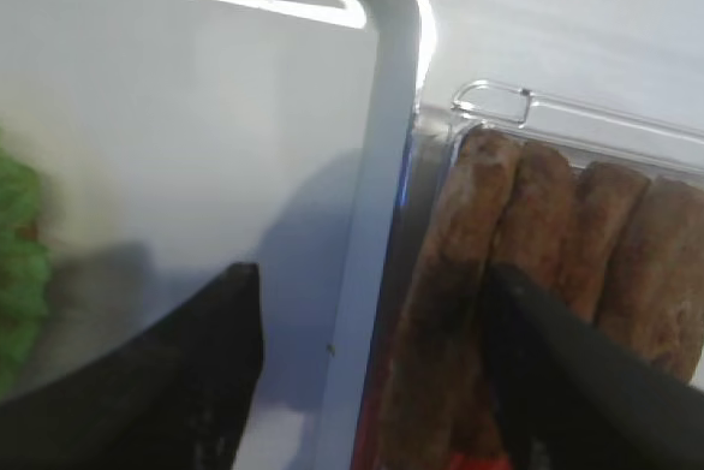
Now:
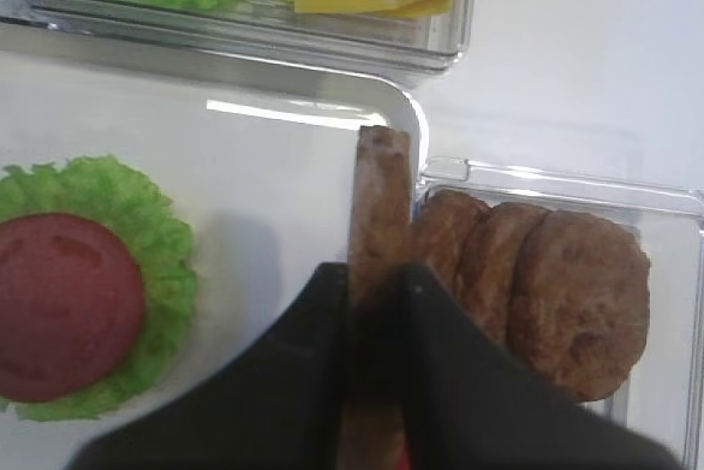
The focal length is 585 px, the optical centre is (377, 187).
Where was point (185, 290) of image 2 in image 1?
[31, 274]
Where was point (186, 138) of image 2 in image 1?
[30, 19]
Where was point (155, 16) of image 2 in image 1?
out of view
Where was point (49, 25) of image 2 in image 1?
out of view
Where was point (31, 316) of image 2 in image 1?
out of view
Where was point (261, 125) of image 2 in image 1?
[159, 3]
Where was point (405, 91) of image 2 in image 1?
out of view
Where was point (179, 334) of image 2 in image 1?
[24, 345]
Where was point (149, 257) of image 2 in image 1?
out of view
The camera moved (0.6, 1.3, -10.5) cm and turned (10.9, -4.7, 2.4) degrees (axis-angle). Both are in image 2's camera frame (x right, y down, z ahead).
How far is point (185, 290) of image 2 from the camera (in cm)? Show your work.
In image 1: (31, 274)
Lens distortion: small
With the camera's turn undone = (31, 274) rotated by (-10.9, 4.7, -2.4) degrees = (84, 400)
Parallax in y = 400 - 290 = 110 px
Pixels from centre = 400 - 187 = 213 px
Depth = (focal length · move down - pixels from centre · move ahead) / parallax = (585 · 1.3 - 213 · (-10.5)) / 110 = (760.5 - (-2236.5)) / 110 = 2997 / 110 = 27.2 cm
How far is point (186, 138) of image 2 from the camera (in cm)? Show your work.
In image 1: (30, 19)
Lens distortion: small
With the camera's turn undone = (30, 19) rotated by (-10.9, 4.7, -2.4) degrees = (98, 152)
Parallax in x = 98 - 186 = -88 px
Pixels from centre = 98 - 377 = -279 px
Depth = (focal length · move right - pixels from centre · move ahead) / parallax = (585 · 0.6 - (-279) · (-10.5)) / (-88) = (351 - 2929.5) / (-88) = -2578.5 / (-88) = 29.3 cm
